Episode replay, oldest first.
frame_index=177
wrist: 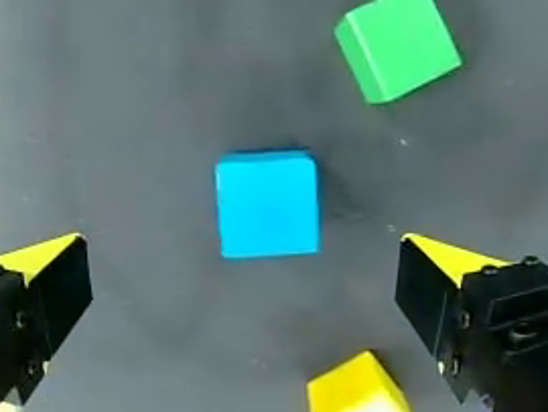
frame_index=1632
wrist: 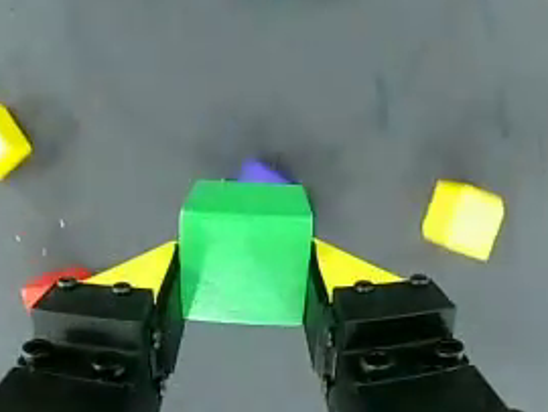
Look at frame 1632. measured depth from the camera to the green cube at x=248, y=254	100 millimetres.
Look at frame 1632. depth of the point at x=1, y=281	223 millimetres.
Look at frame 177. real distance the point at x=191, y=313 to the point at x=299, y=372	52 millimetres.
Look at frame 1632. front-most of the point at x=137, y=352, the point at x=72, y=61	The point at x=137, y=352.
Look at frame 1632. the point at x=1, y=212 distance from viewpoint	217 millimetres.
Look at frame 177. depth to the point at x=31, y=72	150 millimetres.
